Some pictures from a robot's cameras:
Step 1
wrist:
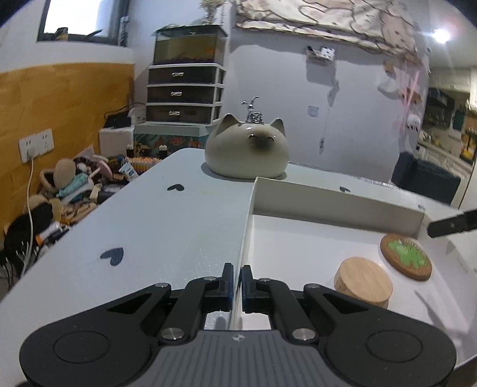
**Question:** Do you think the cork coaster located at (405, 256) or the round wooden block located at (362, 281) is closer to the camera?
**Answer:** the round wooden block

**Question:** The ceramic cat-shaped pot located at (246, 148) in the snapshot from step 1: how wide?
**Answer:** 109 mm

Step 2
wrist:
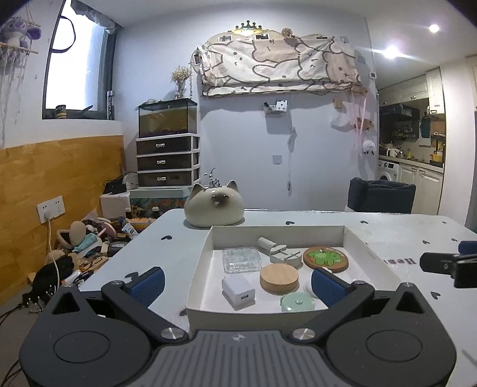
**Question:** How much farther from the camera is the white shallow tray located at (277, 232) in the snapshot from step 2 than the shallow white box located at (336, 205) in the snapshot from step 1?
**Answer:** 189 mm

